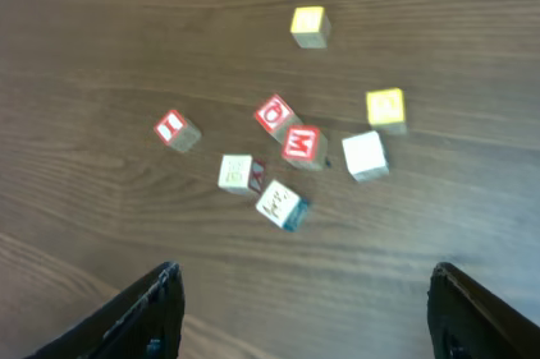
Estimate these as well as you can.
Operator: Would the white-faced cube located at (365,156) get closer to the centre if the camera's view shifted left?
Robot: no
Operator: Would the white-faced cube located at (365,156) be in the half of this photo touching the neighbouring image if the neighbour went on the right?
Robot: yes
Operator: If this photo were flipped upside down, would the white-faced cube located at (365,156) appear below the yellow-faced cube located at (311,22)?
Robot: no
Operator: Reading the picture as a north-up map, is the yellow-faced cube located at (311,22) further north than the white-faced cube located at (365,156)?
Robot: yes
